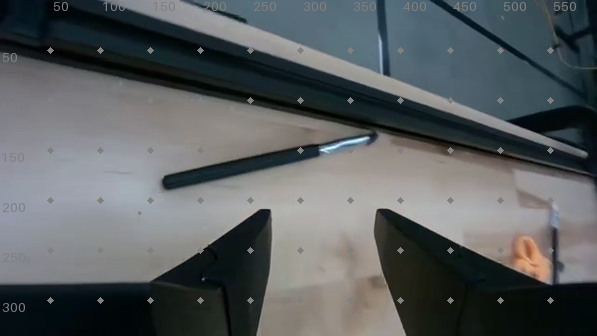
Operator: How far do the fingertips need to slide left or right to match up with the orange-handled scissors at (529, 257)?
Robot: Right 22.3 cm.
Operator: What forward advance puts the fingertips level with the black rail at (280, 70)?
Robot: 6.6 cm.
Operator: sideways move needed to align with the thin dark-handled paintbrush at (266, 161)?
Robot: Left 2.7 cm.
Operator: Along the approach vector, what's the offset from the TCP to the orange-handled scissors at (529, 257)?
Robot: 16.1 cm.
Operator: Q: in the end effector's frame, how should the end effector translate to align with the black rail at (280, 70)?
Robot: Left 2.1 cm, up 5.1 cm.
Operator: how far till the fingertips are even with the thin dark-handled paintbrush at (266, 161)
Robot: 4.8 cm.
